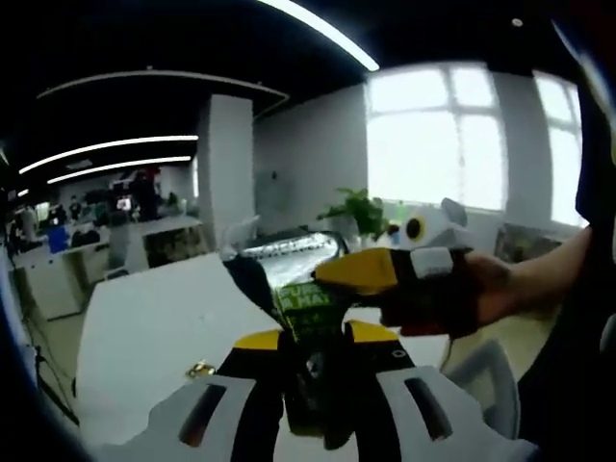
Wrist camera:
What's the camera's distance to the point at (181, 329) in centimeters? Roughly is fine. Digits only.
45
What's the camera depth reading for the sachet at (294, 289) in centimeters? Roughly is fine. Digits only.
11
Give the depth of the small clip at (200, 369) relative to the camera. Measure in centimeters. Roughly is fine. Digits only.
33
